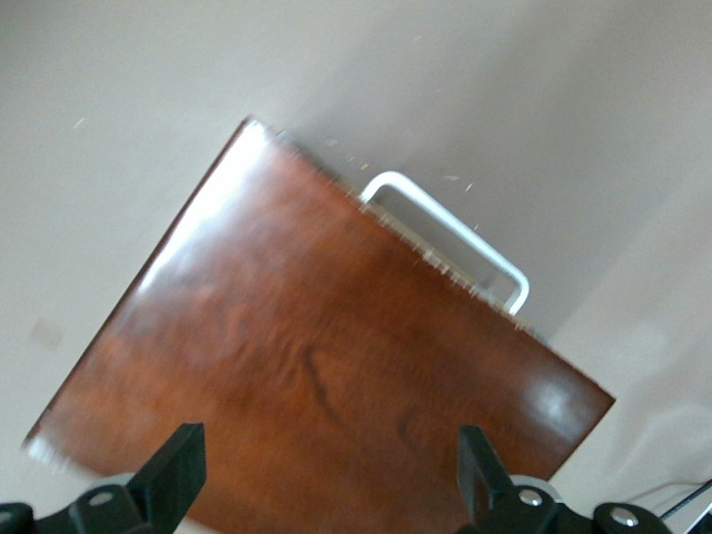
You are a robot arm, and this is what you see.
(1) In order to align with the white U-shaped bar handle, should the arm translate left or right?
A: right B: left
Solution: A
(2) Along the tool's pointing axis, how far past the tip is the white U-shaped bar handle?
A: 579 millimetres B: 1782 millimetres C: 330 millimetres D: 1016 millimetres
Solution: C
